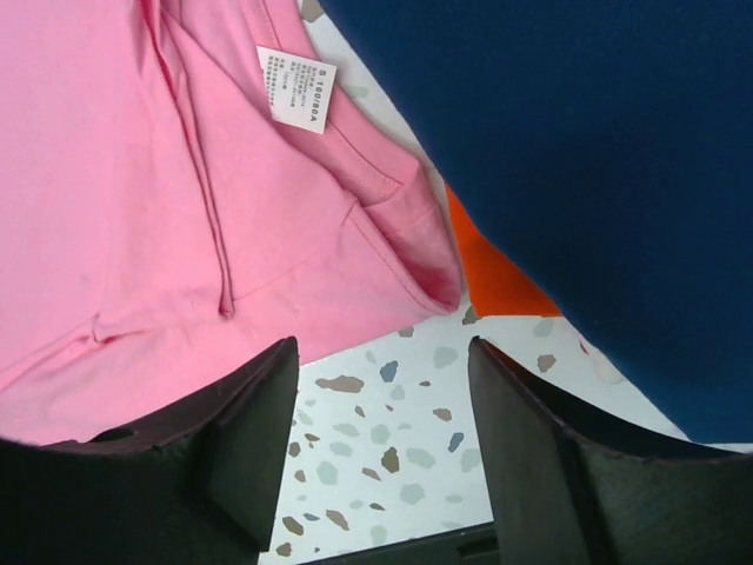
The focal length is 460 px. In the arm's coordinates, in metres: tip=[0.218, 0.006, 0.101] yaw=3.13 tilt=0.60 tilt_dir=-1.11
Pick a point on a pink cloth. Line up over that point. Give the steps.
Pink cloth: pixel (184, 230)
Where the gripper would land: (438, 264)
Offset right in the picture ≈ -0.149 m
Offset up in the picture ≈ 0.008 m
Picture right, in the arm's axes = (cos(yaw), sin(yaw)) = (cos(3.13), sin(3.13)) = (-1.000, 0.012)
Picture up, in the arm's axes = (-sin(yaw), cos(yaw)) = (-0.012, -1.000)
Move = offset right × picture right + offset up × picture up = -0.149 × (-1.000, 0.012) + 0.008 × (-0.012, -1.000) = (0.149, -0.010) m
Goal = tip + move = (0.218, 0.006) + (0.149, -0.010) = (0.367, -0.004) m
Distance to move = √(0.149² + (-0.010)²) = 0.149 m
Lined up already (within 0.02 m)? 0.149 ≥ 0.02, so no
